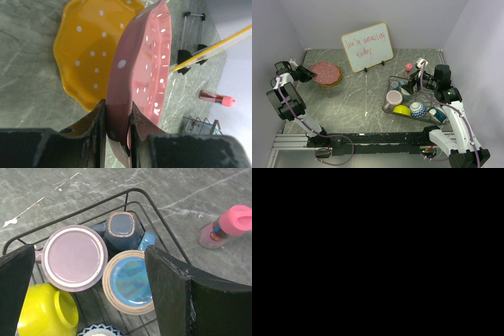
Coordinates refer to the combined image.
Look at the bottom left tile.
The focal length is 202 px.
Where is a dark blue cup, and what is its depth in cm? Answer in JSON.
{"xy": [120, 229], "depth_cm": 31.3}
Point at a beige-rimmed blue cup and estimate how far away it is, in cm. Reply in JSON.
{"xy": [128, 282], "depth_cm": 26.6}
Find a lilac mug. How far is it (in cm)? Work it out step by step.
Position in the image: (73, 257)
Edges: (61, 289), (86, 226)
Span in pixels = √((86 - 61)² + (289 - 226)²) = 68 px
Real span ≈ 10.1 cm
Distance from the camera = focal length × real span / span in pixels = 202 × 10.1 / 68 = 30.0 cm
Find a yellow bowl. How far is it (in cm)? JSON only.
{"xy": [46, 311], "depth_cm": 27.0}
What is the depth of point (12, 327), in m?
0.11
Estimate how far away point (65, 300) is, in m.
0.31
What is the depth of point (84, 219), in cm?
44.3
